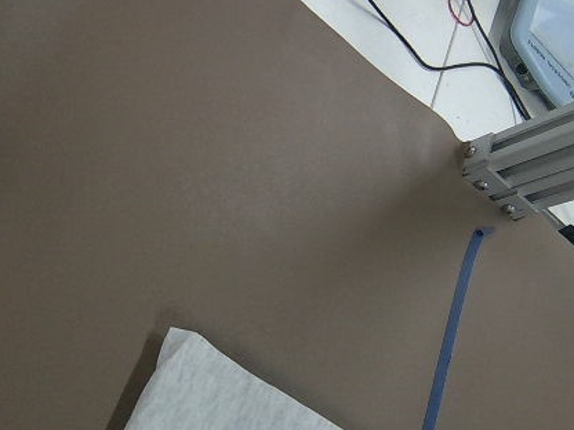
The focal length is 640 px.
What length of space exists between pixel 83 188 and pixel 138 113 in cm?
5.4

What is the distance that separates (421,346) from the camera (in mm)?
415

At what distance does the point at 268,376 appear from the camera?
34.4 cm

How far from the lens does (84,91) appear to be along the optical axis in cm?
32.3

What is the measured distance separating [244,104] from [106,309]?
0.489 feet

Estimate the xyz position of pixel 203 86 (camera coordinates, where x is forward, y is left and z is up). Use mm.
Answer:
(367, 48, 74)

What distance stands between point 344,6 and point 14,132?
1.328 ft

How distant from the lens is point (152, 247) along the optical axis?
0.323 metres

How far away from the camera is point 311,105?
16.21 inches

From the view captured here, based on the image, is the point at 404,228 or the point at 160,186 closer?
the point at 160,186

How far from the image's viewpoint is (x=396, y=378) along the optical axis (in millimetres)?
396

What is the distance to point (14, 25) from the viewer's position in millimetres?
310

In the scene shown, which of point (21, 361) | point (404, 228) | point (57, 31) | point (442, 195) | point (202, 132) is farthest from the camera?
point (442, 195)

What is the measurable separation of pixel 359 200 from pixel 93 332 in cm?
19.4

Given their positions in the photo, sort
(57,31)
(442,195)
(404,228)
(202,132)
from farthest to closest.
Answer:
(442,195) → (404,228) → (202,132) → (57,31)

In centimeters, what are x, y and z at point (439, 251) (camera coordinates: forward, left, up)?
(44.7, -10.5, -2.5)

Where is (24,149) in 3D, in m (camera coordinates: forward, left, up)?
(0.298, 0.123, 0.031)

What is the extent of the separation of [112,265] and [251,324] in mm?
83

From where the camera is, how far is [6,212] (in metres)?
0.285

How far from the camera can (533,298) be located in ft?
1.628

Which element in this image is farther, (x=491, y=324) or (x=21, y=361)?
(x=491, y=324)

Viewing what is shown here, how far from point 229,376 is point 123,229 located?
3.63 inches

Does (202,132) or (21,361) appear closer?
(21,361)
